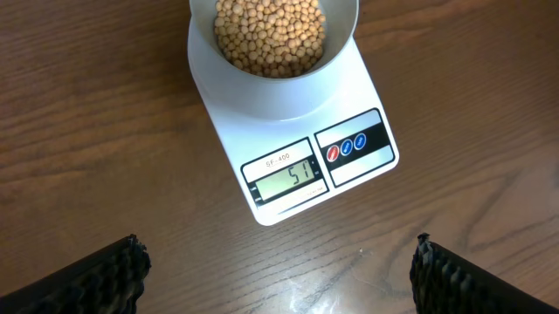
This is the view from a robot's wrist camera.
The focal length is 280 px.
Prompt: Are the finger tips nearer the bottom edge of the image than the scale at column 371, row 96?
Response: Yes.

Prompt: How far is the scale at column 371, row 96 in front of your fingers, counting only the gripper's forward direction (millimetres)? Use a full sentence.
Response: The forward offset of the scale at column 371, row 96 from the gripper's fingertips along the gripper's pointing direction is 195 millimetres.

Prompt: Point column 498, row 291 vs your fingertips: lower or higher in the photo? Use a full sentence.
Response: Point column 498, row 291 is lower in the photo.

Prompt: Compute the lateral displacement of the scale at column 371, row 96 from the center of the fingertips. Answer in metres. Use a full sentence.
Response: To be in line with the scale at column 371, row 96, the fingertips should slide 0.086 metres right.

